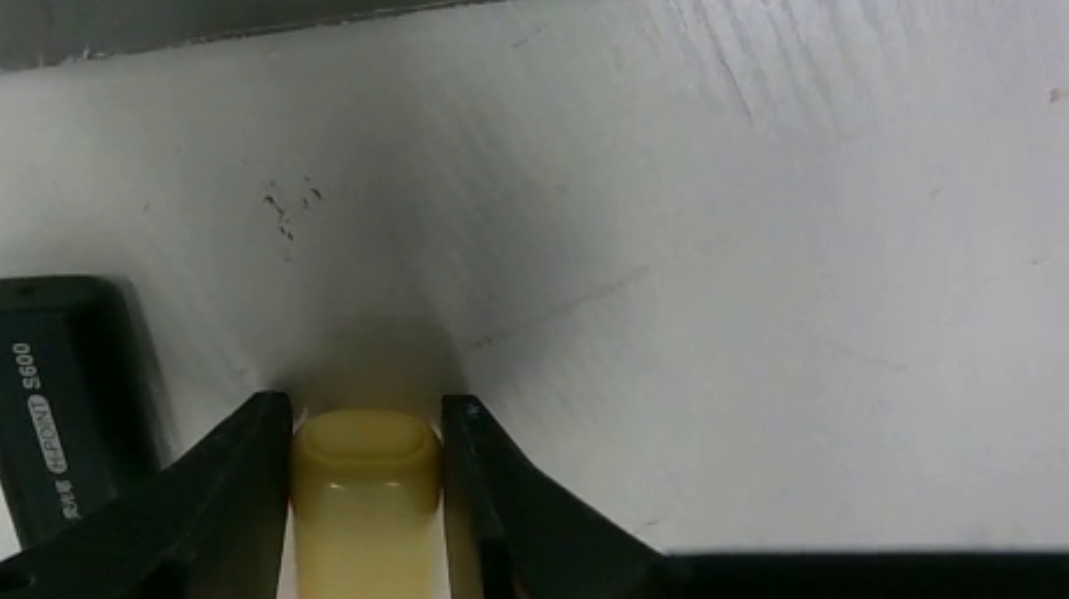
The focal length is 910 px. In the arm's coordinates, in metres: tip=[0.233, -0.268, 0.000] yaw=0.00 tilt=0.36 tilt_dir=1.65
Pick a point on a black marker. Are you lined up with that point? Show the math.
Black marker: pixel (59, 395)
Spot straight below the gripper: (365, 413)
Offset right in the picture ~ -0.045 m
Offset up in the picture ~ 0.011 m
Picture right, in the arm's axes = (cos(yaw), sin(yaw)) = (cos(0.00), sin(0.00)) = (1.000, 0.000)
Picture up, in the arm's axes = (-sin(yaw), cos(yaw)) = (0.000, 1.000)
Move = offset right * picture right + offset up * picture up = -0.045 * (1.000, 0.000) + 0.011 * (0.000, 1.000) = (-0.045, 0.011) m
Target = tip + move = (0.233, -0.268) + (-0.045, 0.011) = (0.188, -0.257) m
Distance to move = sqrt((-0.045)**2 + 0.011**2) = 0.046 m
Lined up (within 0.02 m)? 0.046 >= 0.02, so no
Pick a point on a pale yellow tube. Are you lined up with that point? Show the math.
Pale yellow tube: pixel (366, 546)
Spot straight below the gripper: (365, 413)
Offset right in the picture ~ 0.001 m
Offset up in the picture ~ -0.009 m
Picture right, in the arm's axes = (cos(yaw), sin(yaw)) = (cos(0.00), sin(0.00)) = (1.000, 0.000)
Picture up, in the arm's axes = (-sin(yaw), cos(yaw)) = (0.000, 1.000)
Move = offset right * picture right + offset up * picture up = 0.001 * (1.000, 0.000) + (-0.009) * (0.000, 1.000) = (0.001, -0.009) m
Target = tip + move = (0.233, -0.268) + (0.001, -0.009) = (0.234, -0.277) m
Distance to move = sqrt(0.001**2 + (-0.009)**2) = 0.009 m
Lined up (within 0.02 m)? 0.009 < 0.02, so yes
